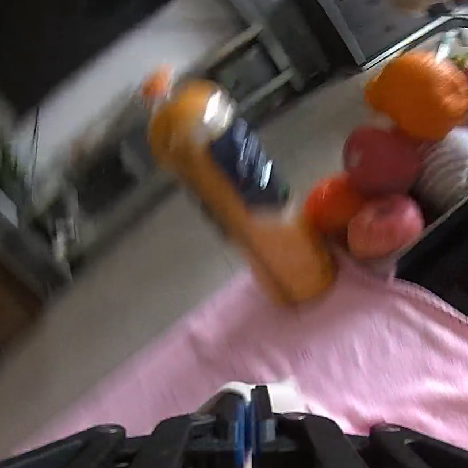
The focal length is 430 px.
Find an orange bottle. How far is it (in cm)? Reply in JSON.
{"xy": [196, 134], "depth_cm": 36.8}
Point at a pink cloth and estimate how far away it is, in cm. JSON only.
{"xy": [379, 349], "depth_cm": 39.2}
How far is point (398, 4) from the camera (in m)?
1.160
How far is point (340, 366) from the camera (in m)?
0.405
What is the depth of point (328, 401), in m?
0.386
